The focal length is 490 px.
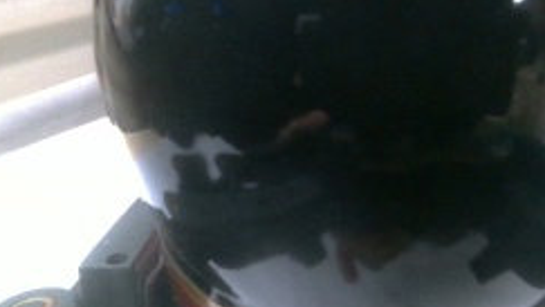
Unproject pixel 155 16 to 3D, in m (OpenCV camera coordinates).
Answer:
(-0.011, -0.013, 0.048)

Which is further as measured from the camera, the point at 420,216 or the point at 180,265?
the point at 180,265

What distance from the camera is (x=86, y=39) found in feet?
4.848

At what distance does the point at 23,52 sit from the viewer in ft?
4.444

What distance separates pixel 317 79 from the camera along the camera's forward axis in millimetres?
43

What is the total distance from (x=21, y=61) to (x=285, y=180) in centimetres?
149.3

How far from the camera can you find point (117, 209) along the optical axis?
10.98 inches

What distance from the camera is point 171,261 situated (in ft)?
0.236

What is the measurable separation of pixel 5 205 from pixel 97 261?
0.276 metres

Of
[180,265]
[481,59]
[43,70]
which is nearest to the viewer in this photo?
[481,59]

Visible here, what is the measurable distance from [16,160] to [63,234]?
0.409ft

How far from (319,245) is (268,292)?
1.1cm

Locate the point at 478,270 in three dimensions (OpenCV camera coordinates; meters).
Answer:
(0.022, 0.012, 0.049)

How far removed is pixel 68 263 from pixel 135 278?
7.52 inches

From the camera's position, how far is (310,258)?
0.051m

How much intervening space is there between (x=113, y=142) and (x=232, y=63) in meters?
0.348

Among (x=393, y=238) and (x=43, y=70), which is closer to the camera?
(x=393, y=238)

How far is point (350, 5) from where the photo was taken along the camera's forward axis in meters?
0.040

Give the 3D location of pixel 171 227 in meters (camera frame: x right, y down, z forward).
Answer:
(-0.012, 0.009, 0.061)

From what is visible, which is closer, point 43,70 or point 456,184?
point 456,184

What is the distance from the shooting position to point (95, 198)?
0.946 ft

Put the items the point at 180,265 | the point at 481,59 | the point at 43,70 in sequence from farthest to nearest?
the point at 43,70, the point at 180,265, the point at 481,59

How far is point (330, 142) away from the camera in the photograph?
0.045 m
